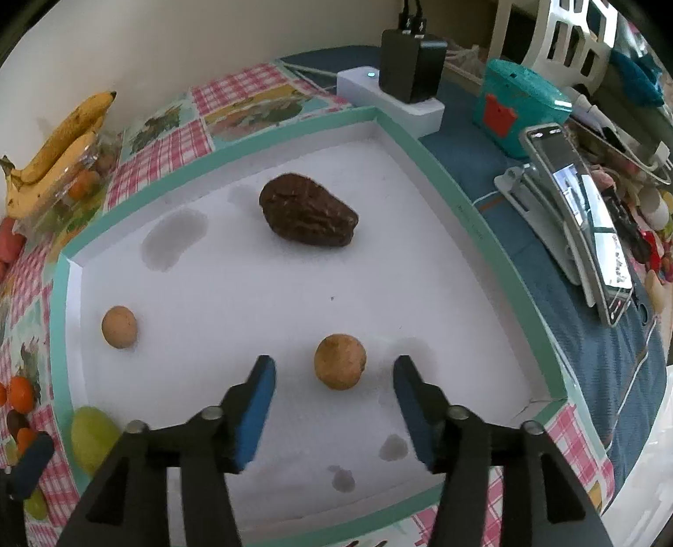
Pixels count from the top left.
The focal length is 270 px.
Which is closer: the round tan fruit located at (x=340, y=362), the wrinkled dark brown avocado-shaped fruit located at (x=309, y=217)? round tan fruit
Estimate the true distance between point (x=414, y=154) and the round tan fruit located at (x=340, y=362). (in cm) 13.9
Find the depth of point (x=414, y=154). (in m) 0.162
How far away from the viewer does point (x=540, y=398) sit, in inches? 4.2
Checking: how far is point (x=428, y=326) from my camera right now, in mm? 135
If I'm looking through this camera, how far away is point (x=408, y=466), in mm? 104
